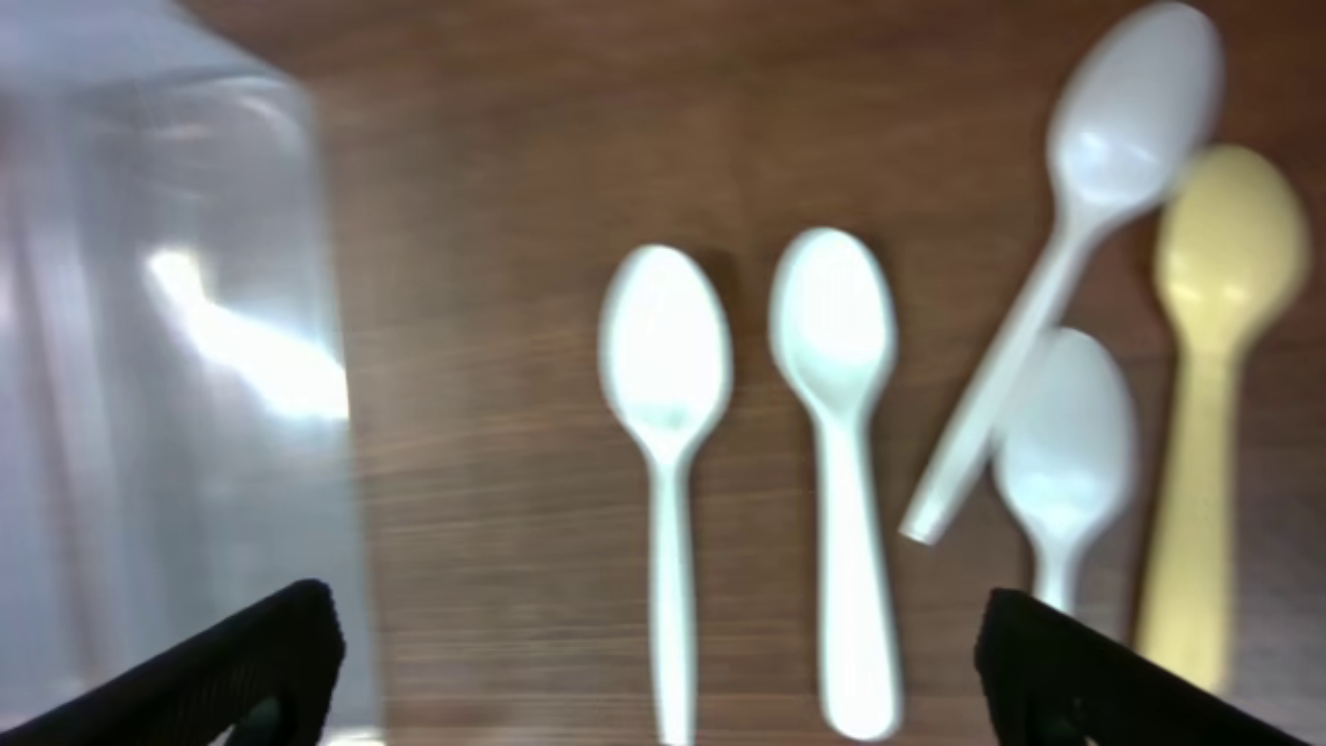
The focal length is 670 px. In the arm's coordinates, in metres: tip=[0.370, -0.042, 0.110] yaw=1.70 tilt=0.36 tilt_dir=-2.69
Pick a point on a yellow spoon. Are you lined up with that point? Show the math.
Yellow spoon: pixel (1231, 260)
Spot straight below the gripper: (704, 445)
Error right in the picture ≈ 0.150 m
Error up in the picture ≈ 0.059 m
Picture right, in the arm's axes = (cos(yaw), sin(yaw)) = (cos(1.70), sin(1.70)) = (-0.129, 0.992)
Picture up, in the arm's axes = (-sin(yaw), cos(yaw)) = (-0.992, -0.129)
Move = error right × picture right + error up × picture up = 0.150 × (-0.129, 0.992) + 0.059 × (-0.992, -0.129) = (-0.078, 0.141) m
New position = tip + move = (0.370, -0.042) + (-0.078, 0.141) = (0.292, 0.099) m
Distance to move = √((-0.078)² + 0.141²) = 0.161 m
Lined up (within 0.02 m)? 0.161 ≥ 0.02, so no
